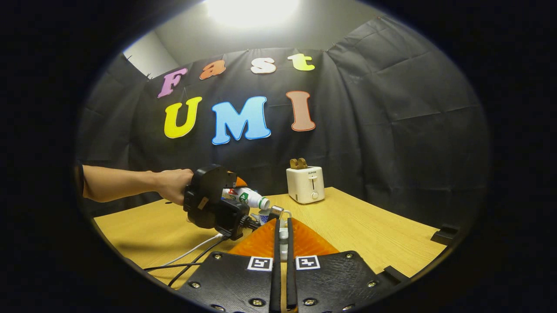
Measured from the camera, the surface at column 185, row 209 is 17 cm away.
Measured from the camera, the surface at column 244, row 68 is 86 cm away.
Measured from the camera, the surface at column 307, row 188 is 55 cm away.
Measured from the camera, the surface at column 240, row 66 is 86 cm away.
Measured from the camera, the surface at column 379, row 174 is 57 cm away.
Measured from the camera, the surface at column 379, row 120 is 56 cm away.
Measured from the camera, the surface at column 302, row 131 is 83 cm away.
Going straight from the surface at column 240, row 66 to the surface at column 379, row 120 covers 109 cm.
